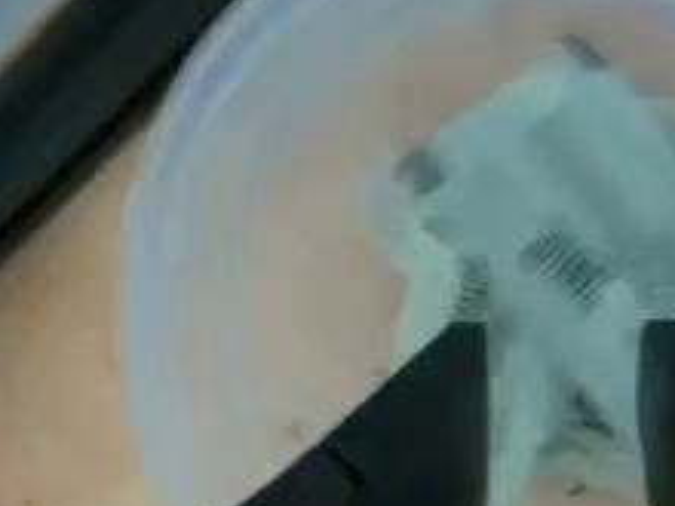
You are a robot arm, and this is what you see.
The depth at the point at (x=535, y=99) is 132 mm.
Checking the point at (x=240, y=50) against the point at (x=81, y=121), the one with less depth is the point at (x=240, y=50).
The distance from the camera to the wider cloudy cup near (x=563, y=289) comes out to 134 mm.
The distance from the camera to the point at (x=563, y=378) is 135 mm.
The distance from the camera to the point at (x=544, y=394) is 136 mm.
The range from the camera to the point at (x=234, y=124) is 144 mm.
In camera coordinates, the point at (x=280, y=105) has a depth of 146 mm.
